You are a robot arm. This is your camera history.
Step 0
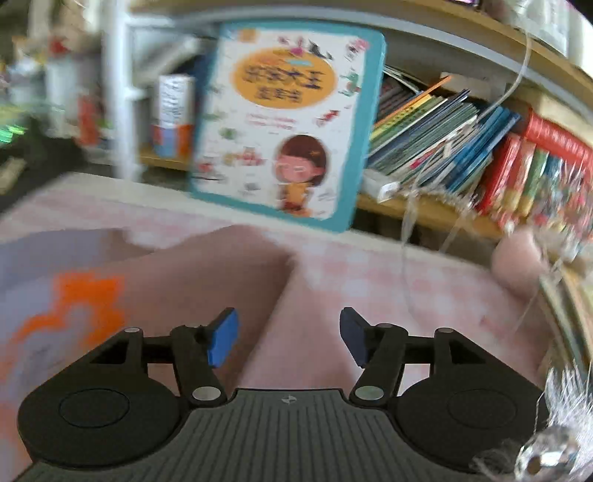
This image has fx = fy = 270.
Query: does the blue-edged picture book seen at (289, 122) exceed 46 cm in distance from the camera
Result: no
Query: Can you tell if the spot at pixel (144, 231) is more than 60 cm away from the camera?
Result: no
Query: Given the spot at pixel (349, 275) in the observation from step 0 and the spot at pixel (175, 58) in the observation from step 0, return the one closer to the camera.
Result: the spot at pixel (349, 275) in the observation from step 0
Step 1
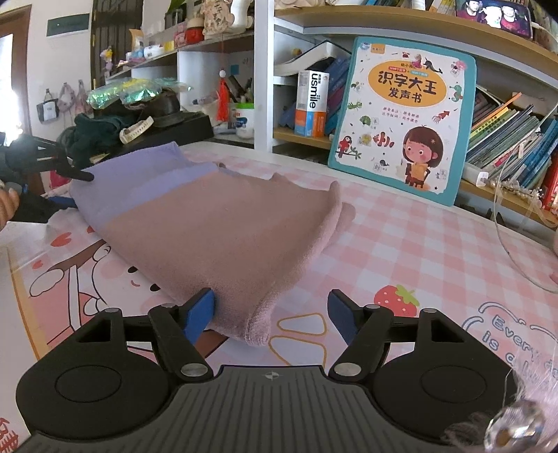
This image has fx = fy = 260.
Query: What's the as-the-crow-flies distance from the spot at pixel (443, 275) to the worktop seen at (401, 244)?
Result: 6.0 cm
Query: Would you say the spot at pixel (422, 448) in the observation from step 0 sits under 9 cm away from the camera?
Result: yes
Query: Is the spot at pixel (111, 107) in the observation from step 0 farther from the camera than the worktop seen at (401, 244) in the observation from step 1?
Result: yes
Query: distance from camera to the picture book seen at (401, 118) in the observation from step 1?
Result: 37.2 cm
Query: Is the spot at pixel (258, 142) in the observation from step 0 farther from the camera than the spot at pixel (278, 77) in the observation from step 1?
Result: no
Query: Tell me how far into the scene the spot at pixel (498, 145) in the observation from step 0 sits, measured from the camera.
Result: 31.0 cm
